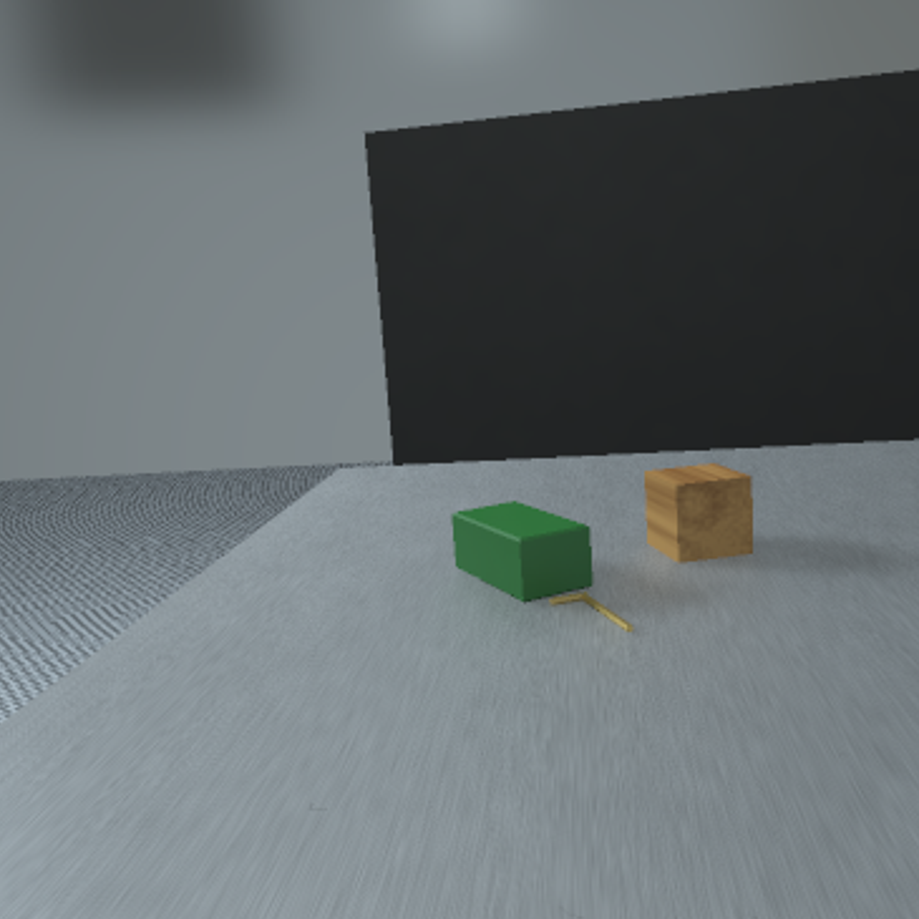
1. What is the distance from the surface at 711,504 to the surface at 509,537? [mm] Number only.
92
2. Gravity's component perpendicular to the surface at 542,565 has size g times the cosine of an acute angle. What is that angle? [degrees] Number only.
90
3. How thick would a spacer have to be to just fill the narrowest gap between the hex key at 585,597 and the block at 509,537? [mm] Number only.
6
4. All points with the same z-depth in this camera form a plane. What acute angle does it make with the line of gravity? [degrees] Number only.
10
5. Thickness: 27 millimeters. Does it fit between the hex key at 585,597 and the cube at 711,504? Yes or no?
Yes.
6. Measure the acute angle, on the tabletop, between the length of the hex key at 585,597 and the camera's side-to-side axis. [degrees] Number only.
73
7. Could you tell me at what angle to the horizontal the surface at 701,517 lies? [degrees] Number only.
90
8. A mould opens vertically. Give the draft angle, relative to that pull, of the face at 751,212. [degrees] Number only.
0
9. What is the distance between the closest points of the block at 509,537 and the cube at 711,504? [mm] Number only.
46
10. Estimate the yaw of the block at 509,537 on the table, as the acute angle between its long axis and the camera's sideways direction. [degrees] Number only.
63
